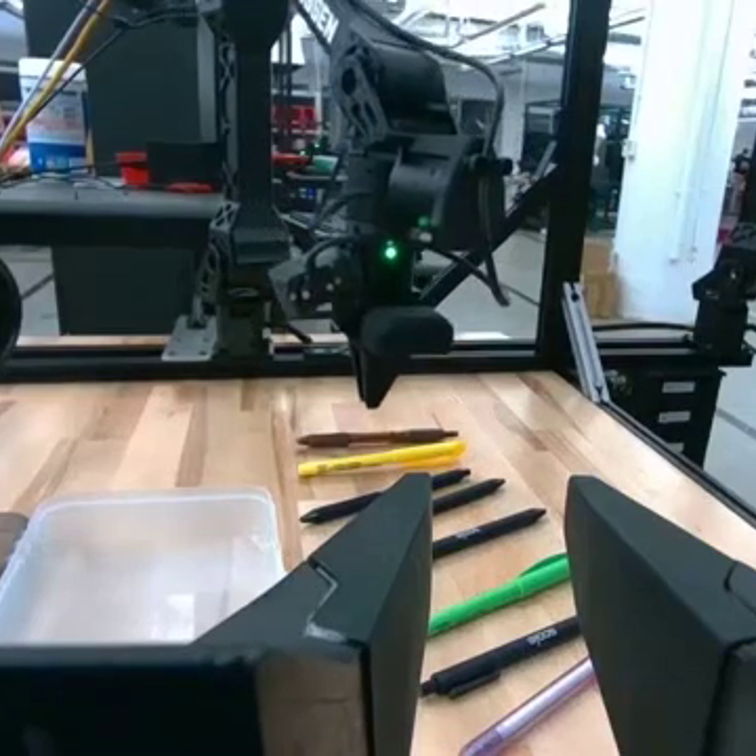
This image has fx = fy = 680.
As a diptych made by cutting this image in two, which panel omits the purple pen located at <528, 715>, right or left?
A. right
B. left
B
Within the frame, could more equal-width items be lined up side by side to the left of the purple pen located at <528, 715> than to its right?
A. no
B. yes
B
